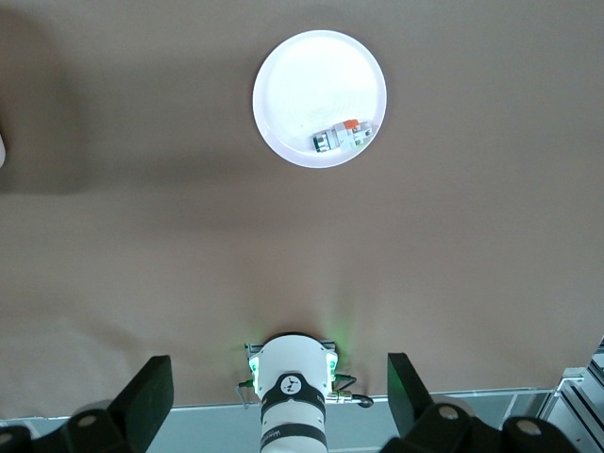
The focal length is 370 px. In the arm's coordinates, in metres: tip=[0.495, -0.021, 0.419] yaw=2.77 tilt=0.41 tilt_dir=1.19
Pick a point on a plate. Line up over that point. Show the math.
Plate: at (322, 80)
Where the gripper would land: (294, 123)
Offset right in the image ≈ 0.040 m
Offset up in the image ≈ 0.057 m
Image right, in the arm's axes = (cos(yaw), sin(yaw)) = (cos(2.77), sin(2.77)) = (-0.932, 0.363)
Image up, in the arm's axes = (-sin(yaw), cos(yaw)) = (-0.363, -0.932)
Move = offset right × image right + offset up × image up = 0.040 × (-0.932, 0.363) + 0.057 × (-0.363, -0.932) = (-0.058, -0.039) m
Target = tip + move = (0.495, -0.021) + (-0.058, -0.039) = (0.437, -0.060) m
Length of the move = √((-0.058)² + (-0.039)²) = 0.070 m
Lined up already (within 0.02 m)? 0.070 ≥ 0.02, so no
